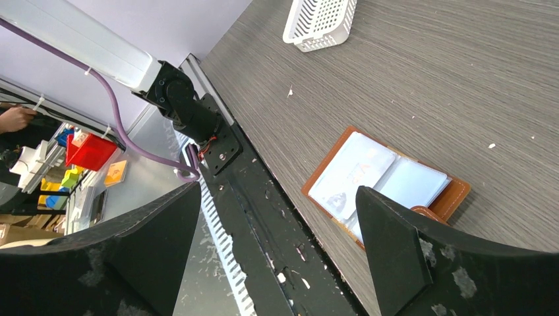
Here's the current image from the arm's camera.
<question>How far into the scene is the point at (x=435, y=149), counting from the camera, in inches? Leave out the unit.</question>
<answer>11.3</answer>
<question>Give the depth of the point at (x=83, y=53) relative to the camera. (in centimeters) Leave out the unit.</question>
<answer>34.6</answer>
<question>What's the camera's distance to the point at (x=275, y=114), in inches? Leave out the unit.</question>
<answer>17.7</answer>
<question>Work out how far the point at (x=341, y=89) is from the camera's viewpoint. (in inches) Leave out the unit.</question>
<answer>15.3</answer>
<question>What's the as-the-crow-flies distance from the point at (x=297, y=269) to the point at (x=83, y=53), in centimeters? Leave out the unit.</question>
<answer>36.7</answer>
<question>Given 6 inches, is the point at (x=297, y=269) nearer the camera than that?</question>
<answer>no</answer>
